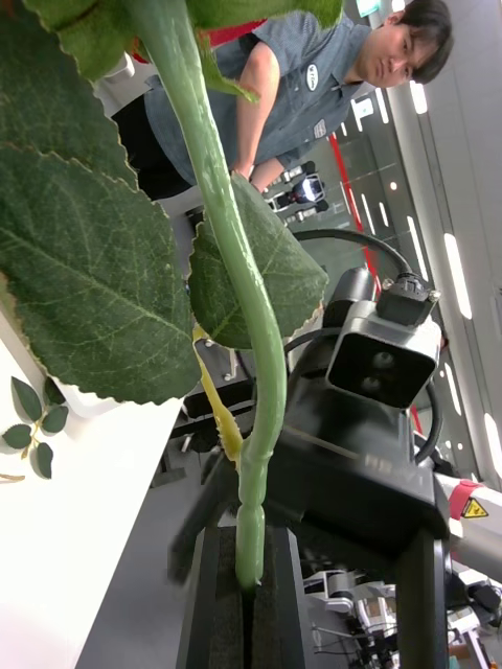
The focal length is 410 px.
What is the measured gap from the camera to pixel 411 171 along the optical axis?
4.391 meters

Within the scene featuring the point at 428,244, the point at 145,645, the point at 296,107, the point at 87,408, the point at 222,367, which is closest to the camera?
the point at 87,408

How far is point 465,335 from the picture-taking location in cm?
466.3

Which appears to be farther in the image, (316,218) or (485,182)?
(316,218)

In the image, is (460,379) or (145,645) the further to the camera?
(460,379)

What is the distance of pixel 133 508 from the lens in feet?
2.051

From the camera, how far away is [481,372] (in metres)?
4.680

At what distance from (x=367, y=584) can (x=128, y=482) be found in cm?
226.9

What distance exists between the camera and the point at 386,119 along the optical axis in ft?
14.152

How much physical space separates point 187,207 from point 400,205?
2.324 meters

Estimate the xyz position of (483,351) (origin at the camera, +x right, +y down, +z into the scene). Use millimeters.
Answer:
(2577, 186, 4472)

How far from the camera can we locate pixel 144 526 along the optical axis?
1.867 m

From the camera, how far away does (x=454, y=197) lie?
162.80 inches

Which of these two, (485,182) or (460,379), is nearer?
(485,182)

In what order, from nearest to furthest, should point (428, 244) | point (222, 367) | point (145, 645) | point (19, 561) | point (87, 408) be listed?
point (19, 561)
point (87, 408)
point (145, 645)
point (222, 367)
point (428, 244)

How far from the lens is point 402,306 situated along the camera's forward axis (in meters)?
0.175

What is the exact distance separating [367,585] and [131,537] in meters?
1.444

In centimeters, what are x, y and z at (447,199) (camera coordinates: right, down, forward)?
(206.1, -141.5, 423.5)

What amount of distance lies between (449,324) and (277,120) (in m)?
4.199

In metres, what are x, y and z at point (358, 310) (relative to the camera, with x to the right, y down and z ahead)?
(0.049, -0.011, 0.186)

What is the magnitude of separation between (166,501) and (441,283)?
3.892 meters

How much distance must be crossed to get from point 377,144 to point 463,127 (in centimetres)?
89.5

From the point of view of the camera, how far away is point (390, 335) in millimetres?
173
